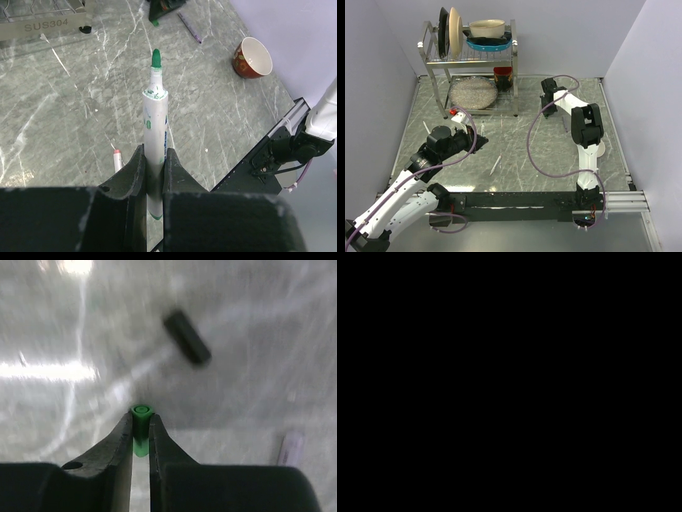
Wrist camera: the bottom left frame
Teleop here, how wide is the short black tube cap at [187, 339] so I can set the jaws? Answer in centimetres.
Probably around 1.2 cm.
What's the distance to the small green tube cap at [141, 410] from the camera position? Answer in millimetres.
Somewhere near 143 mm.
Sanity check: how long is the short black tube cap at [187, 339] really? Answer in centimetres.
I'd put the short black tube cap at [187, 339] at 3.2 cm.
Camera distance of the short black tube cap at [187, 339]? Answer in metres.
It's 0.123 m away.
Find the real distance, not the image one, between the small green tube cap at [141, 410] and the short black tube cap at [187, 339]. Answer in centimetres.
About 4.8 cm apart.
